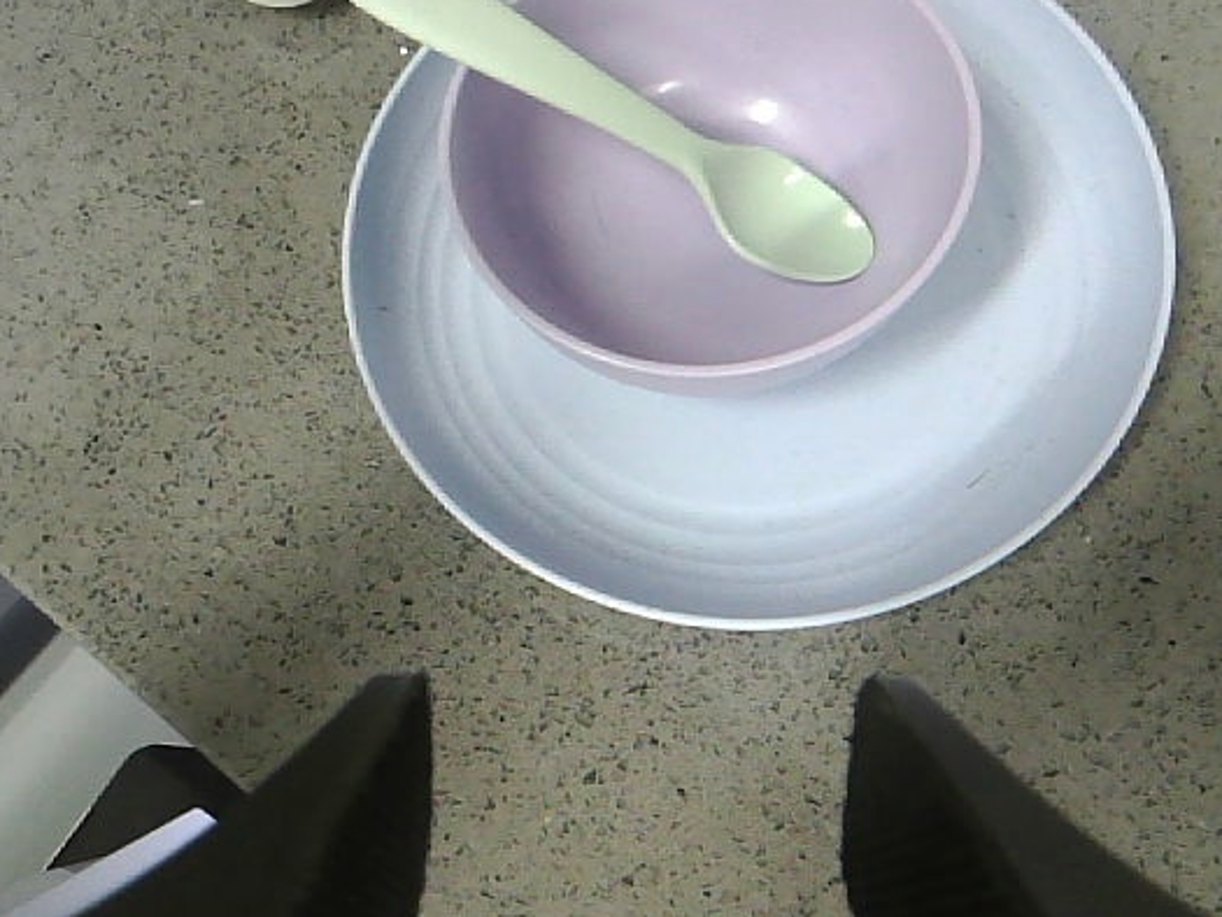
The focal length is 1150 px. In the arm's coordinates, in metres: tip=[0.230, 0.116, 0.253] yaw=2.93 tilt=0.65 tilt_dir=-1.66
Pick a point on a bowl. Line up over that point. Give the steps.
Bowl: at (804, 54)
Where the gripper would land: (693, 780)
Error right in the picture: about 0.031 m
Error up in the picture: about 0.200 m
Picture right, in the arm's axes = (cos(yaw), sin(yaw)) = (cos(2.93), sin(2.93)) = (-0.978, 0.210)
Picture up, in the arm's axes = (-sin(yaw), cos(yaw)) = (-0.210, -0.978)
Move = error right * picture right + error up * picture up = 0.031 * (-0.978, 0.210) + 0.200 * (-0.210, -0.978) = (-0.072, -0.189) m
Goal = tip + move = (0.230, 0.116) + (-0.072, -0.189) = (0.158, -0.073) m
Length of the move = sqrt((-0.072)^2 + (-0.189)^2) = 0.202 m
Lined up already (within 0.02 m)? 0.202 >= 0.02, so no
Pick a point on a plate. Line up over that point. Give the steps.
Plate: at (836, 496)
Where the gripper would land: (693, 780)
Error right in the picture: about 0.039 m
Error up in the picture: about 0.075 m
Picture right, in the arm's axes = (cos(yaw), sin(yaw)) = (cos(2.93), sin(2.93)) = (-0.978, 0.210)
Picture up, in the arm's axes = (-sin(yaw), cos(yaw)) = (-0.210, -0.978)
Move = error right * picture right + error up * picture up = 0.039 * (-0.978, 0.210) + 0.075 * (-0.210, -0.978) = (-0.054, -0.065) m
Goal = tip + move = (0.230, 0.116) + (-0.054, -0.065) = (0.176, 0.051) m
Length of the move = sqrt((-0.054)^2 + (-0.065)^2) = 0.085 m
Lined up already (within 0.02 m)? 0.085 >= 0.02, so no
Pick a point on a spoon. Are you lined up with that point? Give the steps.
Spoon: at (783, 217)
Where the gripper would land: (693, 780)
Error right in the picture: about 0.025 m
Error up in the picture: about 0.153 m
Picture right, in the arm's axes = (cos(yaw), sin(yaw)) = (cos(2.93), sin(2.93)) = (-0.978, 0.210)
Picture up, in the arm's axes = (-sin(yaw), cos(yaw)) = (-0.210, -0.978)
Move = error right * picture right + error up * picture up = 0.025 * (-0.978, 0.210) + 0.153 * (-0.210, -0.978) = (-0.057, -0.144) m
Goal = tip + move = (0.230, 0.116) + (-0.057, -0.144) = (0.173, -0.028) m
Length of the move = sqrt((-0.057)^2 + (-0.144)^2) = 0.155 m
Lined up (within 0.02 m)? 0.155 >= 0.02, so no
